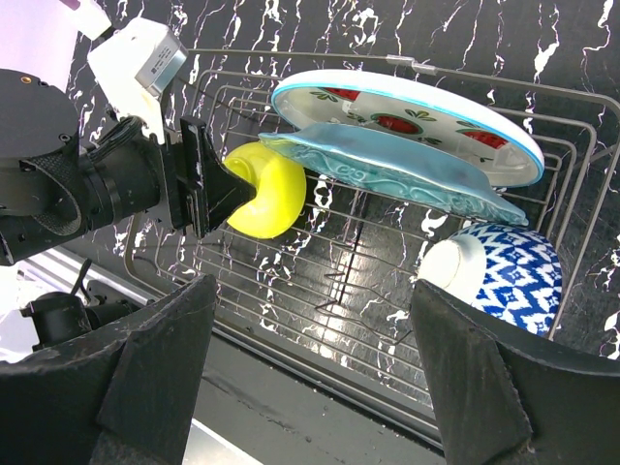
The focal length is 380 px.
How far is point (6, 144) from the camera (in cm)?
19.1
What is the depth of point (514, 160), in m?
0.263
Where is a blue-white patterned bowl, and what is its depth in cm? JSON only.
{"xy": [503, 266], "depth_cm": 25.5}
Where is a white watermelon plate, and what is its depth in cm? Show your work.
Position in the image: (406, 110)
Edges: (279, 81), (544, 161)
Size in pixels = √((544 - 279)² + (161 - 81)²) = 277 px
Real size ≈ 17.5 cm
Depth = focal length × real size / size in pixels = 380 × 17.5 / 277 = 24.0 cm
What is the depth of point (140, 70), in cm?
23.8
